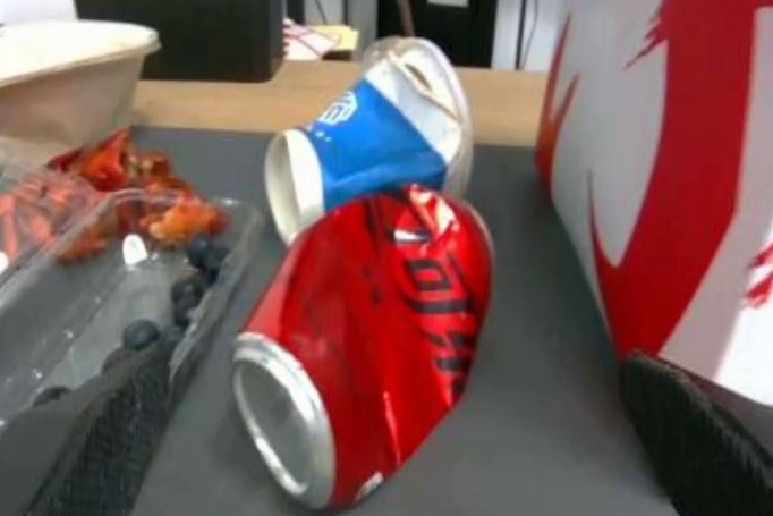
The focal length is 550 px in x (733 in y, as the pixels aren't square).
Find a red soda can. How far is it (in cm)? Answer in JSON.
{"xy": [357, 340], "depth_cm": 21.4}
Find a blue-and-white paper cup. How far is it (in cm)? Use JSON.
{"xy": [396, 130], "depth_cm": 35.2}
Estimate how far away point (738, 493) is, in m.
0.087
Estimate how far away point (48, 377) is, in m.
0.266
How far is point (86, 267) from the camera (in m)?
0.322
